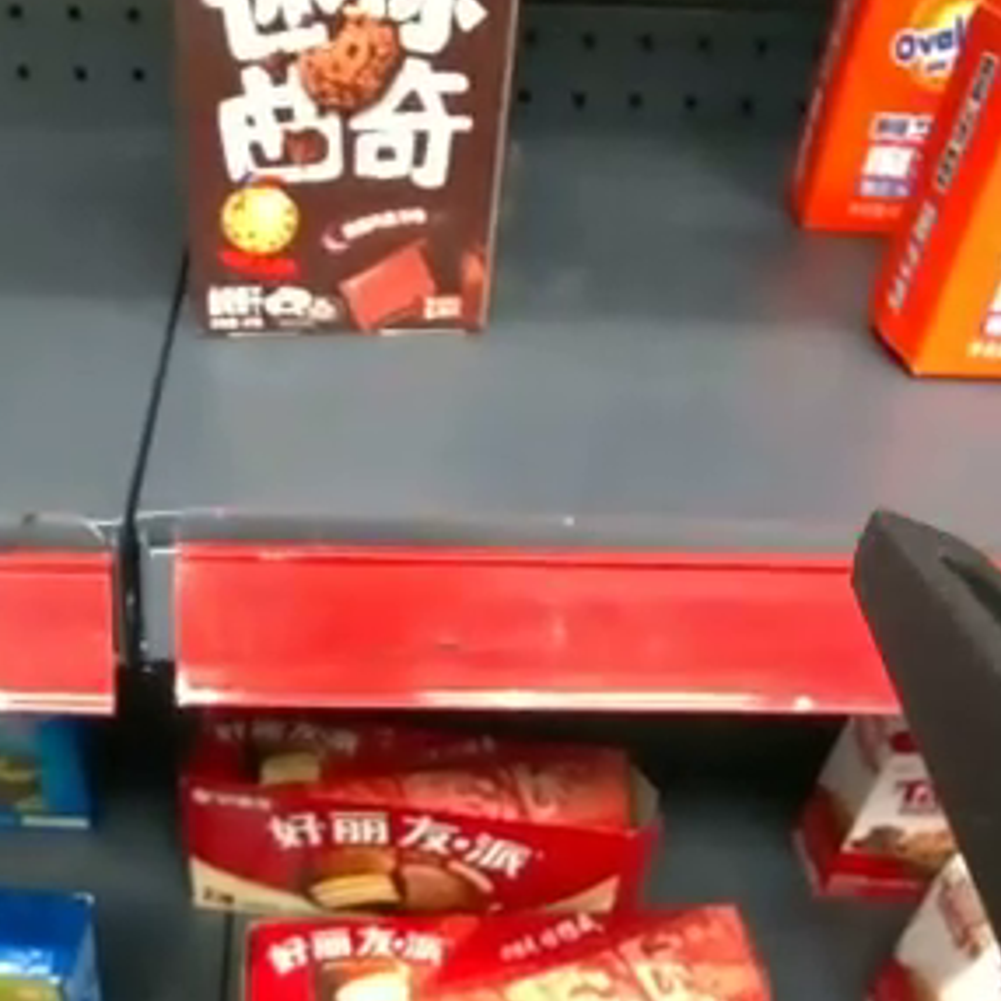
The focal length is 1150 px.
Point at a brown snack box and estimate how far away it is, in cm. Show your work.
Position in the image: (348, 127)
Edge pixels: (190, 140), (502, 140)
Apparent size = 502 − 190 = 312 px
Real size ≈ 7.9 cm
Depth = focal length × real size / apparent size = 1150 × 7.9 / 312 = 29.1 cm
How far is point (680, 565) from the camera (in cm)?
25.9
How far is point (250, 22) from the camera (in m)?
0.271
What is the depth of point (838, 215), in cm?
38.9
